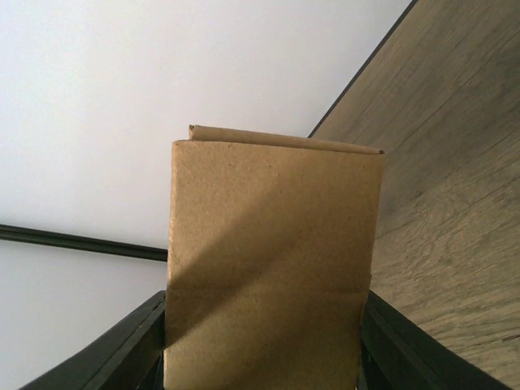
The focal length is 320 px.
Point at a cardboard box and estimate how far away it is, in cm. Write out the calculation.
Location: (275, 211)
Edges: (169, 257), (369, 265)
Size in the image = sqrt((369 - 169)**2 + (265 - 257)**2) = 200 px
Physical size ~ 4.8 cm
Depth = focal length * physical size / size in the image = 320 * 4.8 / 200 = 7.7 cm
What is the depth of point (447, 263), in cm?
30.8
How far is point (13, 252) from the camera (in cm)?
79.5
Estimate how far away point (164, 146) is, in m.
0.637
